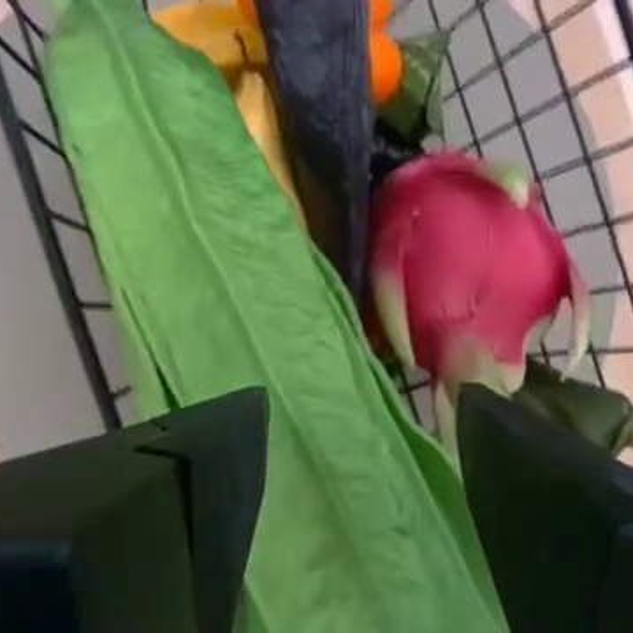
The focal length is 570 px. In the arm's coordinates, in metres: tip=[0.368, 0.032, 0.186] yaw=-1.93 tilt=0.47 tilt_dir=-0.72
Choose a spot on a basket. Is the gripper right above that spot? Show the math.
Basket: pixel (482, 80)
Going straight down, the gripper lands at: (248, 381)
Offset right in the picture ≈ 0.145 m
Offset up in the picture ≈ 0.184 m
Picture right, in the arm's axes = (cos(yaw), sin(yaw)) = (cos(-1.93), sin(-1.93)) = (-0.352, -0.936)
Picture up, in the arm's axes = (-sin(yaw), cos(yaw)) = (0.936, -0.352)
Move = offset right × picture right + offset up × picture up = 0.145 × (-0.352, -0.936) + 0.184 × (0.936, -0.352) = (0.121, -0.200) m
New position = tip + move = (0.368, 0.032) + (0.121, -0.200) = (0.489, -0.168) m
Length of the move = √(0.121² + (-0.200)²) = 0.234 m
Lined up (within 0.02 m)? 0.234 ≥ 0.02, so no
